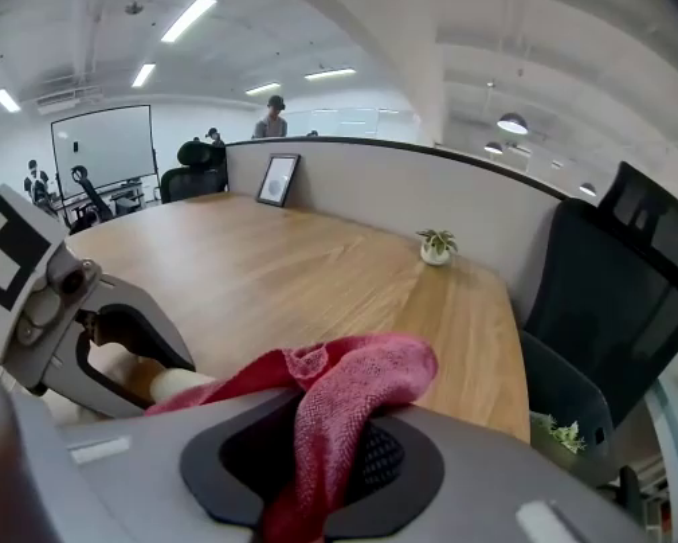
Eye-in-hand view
How far does the camera sit from the fan handle at (180, 383), in cm?
Answer:
12.1
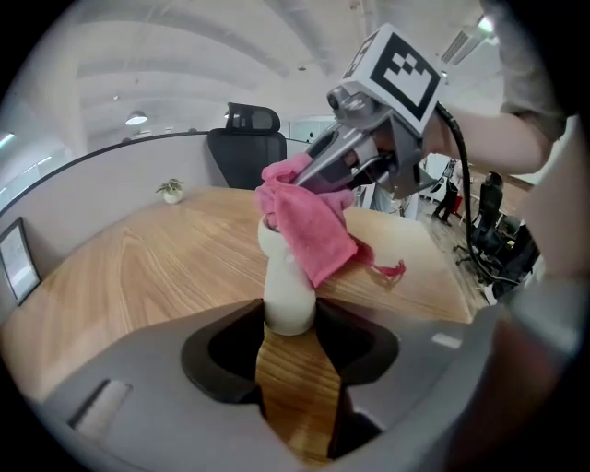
How far does the camera sit from point (357, 133), in cm?
Answer:
9.4
